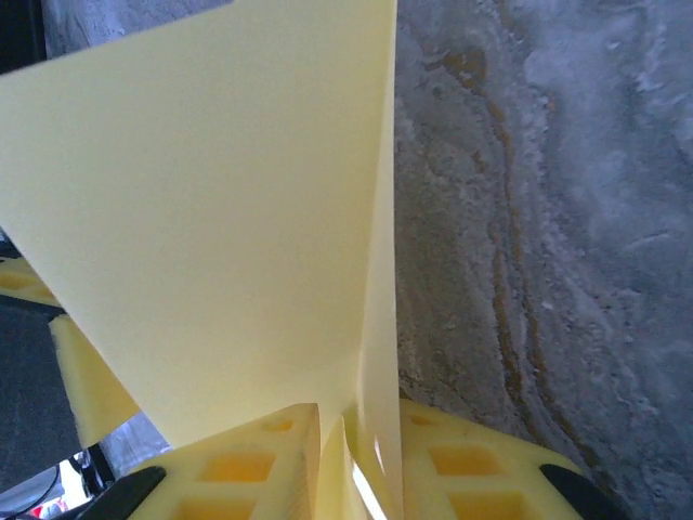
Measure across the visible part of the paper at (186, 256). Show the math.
Real size ≈ 8.3 cm
Edges: (28, 258), (392, 254)
Size in pixels = sqrt((392 - 28)^2 + (258 - 254)^2) = 364 px
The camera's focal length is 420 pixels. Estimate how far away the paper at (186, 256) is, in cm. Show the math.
Depth = focal length * real size / size in pixels = 420 * 8.3 / 364 = 9.6 cm
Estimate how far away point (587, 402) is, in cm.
7.7
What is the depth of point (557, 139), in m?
0.074
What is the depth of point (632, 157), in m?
0.066
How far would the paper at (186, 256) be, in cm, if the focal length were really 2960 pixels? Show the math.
Depth = focal length * real size / size in pixels = 2960 * 8.3 / 364 = 67.5 cm
